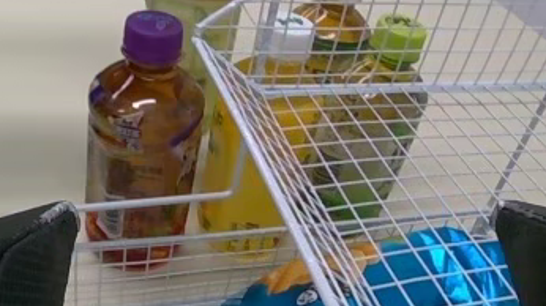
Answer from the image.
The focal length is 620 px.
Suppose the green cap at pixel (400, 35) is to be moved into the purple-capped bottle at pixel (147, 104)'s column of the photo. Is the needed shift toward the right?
No.

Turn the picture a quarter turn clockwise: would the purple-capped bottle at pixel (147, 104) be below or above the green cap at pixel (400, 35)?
Above.

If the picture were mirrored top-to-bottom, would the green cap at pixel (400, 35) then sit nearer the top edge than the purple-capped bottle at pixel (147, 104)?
No.

